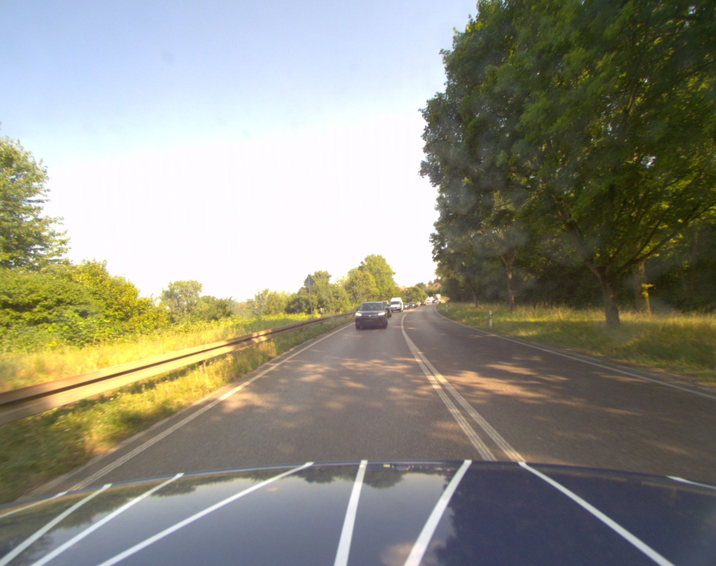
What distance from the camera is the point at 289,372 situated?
300 inches

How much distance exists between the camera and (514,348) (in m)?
10.1

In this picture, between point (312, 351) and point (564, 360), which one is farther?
point (312, 351)

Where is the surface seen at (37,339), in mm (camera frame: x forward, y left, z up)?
(10337, 10621, -1909)

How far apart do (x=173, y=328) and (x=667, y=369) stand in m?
18.6

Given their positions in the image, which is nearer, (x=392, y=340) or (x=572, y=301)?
(x=392, y=340)

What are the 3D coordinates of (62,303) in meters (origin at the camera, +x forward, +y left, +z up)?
(11.66, 10.98, -0.79)

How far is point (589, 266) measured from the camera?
13095 mm

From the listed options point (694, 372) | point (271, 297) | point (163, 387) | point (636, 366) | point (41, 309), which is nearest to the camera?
point (163, 387)

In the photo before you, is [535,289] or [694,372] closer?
[694,372]

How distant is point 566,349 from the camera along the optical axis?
381 inches

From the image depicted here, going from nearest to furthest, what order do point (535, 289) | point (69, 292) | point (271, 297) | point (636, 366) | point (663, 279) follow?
point (636, 366) < point (69, 292) < point (663, 279) < point (535, 289) < point (271, 297)

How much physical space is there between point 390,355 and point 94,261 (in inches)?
573

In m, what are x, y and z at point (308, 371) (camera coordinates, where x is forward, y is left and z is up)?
(7.72, 1.24, -2.26)

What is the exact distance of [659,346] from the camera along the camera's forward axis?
8006 mm

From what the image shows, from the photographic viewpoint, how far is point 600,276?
42.1 ft

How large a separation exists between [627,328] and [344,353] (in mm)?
11049

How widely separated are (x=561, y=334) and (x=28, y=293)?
19509mm

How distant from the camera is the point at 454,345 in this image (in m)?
11.0

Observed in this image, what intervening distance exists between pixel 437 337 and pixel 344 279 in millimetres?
57208

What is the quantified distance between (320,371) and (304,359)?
6.97 ft

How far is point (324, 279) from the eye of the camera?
5329 cm

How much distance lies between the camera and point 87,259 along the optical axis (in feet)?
48.4
